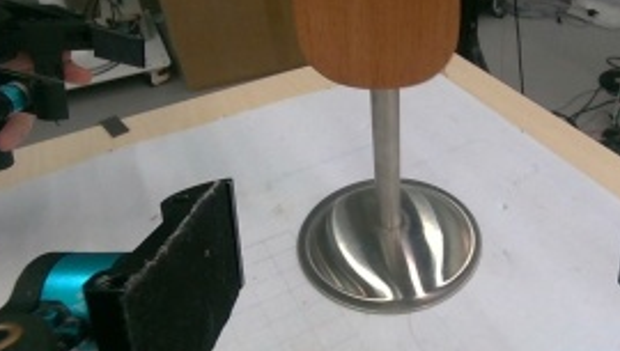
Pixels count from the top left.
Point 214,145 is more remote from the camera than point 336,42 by 302 mm.
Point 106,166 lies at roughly 533 mm from the camera.
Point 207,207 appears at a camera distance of 91 mm.
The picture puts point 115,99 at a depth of 2016 mm.
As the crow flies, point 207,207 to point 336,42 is 166 mm.
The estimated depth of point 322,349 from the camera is 332 mm.
